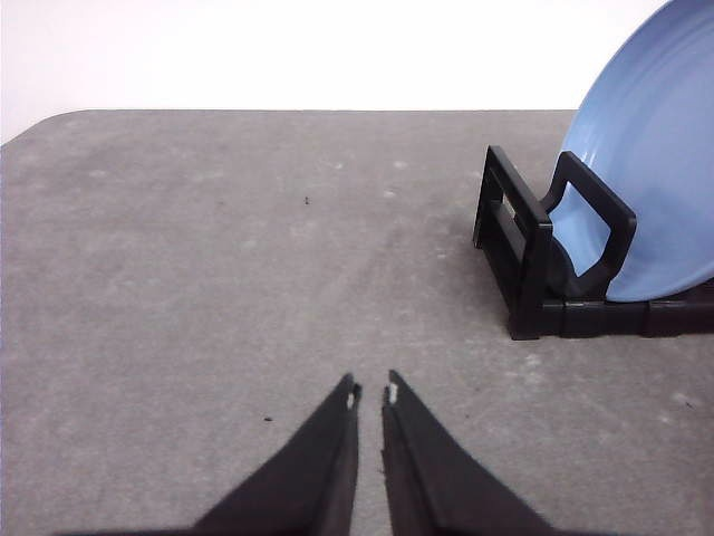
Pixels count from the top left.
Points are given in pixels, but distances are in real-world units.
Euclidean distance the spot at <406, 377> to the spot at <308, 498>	8.3 inches
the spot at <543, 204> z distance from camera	14.7 inches
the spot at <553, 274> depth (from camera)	12.8 inches
